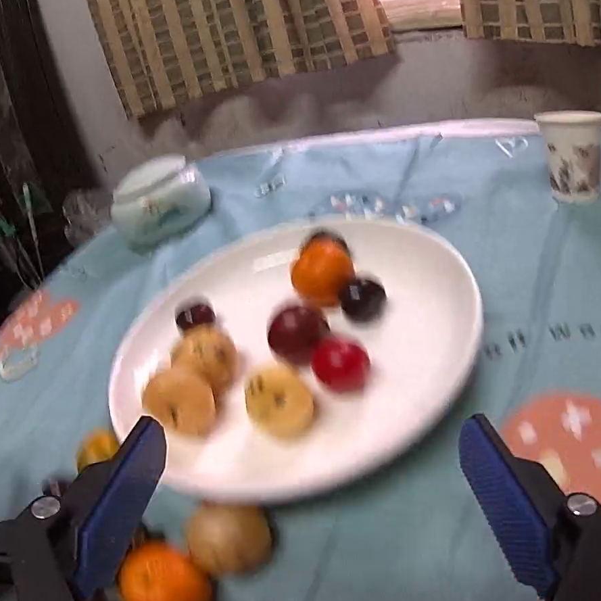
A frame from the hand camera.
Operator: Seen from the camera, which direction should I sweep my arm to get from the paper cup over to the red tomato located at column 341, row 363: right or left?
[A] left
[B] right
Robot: A
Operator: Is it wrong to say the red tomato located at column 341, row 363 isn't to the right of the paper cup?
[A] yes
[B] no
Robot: B
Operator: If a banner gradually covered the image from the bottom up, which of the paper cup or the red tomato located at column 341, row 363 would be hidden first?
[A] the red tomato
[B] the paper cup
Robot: A
